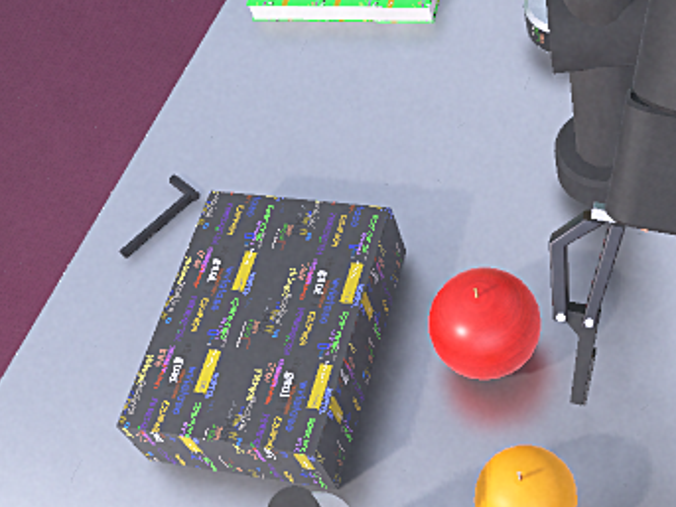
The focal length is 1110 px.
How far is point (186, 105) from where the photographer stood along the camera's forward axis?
3.509 feet

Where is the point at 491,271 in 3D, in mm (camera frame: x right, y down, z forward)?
(112, 13, 802)

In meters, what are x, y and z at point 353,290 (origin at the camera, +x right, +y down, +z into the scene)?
(0.012, 0.028, 0.831)

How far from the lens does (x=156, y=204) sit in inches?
39.77

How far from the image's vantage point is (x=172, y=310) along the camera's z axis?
86.2cm

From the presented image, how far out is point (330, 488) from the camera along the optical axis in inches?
32.05

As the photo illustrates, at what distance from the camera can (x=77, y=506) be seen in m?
0.860

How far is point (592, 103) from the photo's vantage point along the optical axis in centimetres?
81.4

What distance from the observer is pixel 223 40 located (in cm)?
110.7

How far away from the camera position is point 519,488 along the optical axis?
71.0 cm

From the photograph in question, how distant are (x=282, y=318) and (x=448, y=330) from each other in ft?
0.419
